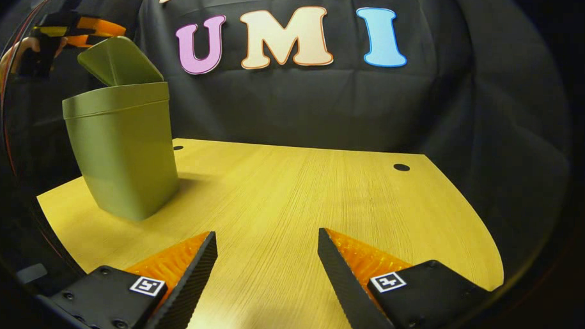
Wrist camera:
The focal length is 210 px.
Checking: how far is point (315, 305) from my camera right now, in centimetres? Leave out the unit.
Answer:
19.0
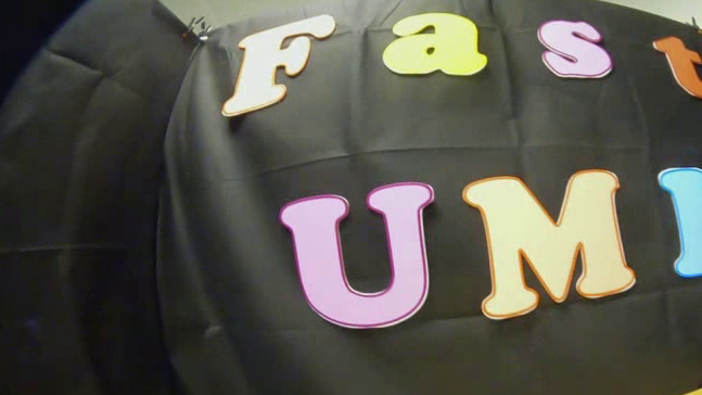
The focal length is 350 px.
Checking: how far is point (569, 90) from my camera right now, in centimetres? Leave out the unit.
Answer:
62.8
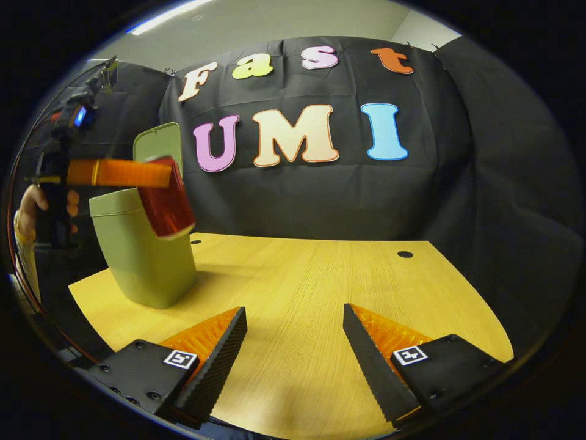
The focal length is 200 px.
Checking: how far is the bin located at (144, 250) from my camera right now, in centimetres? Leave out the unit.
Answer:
28.8
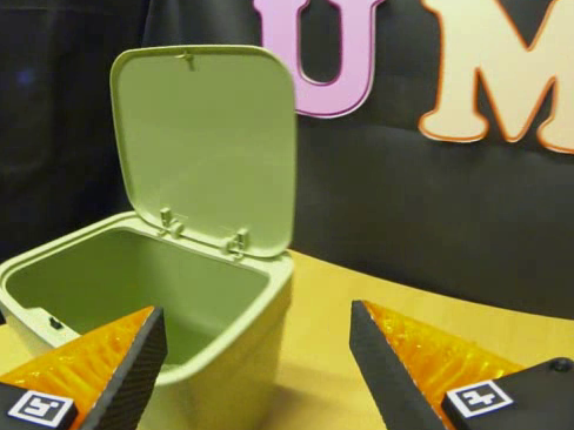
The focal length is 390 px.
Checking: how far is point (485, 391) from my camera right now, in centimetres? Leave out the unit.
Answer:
7.8
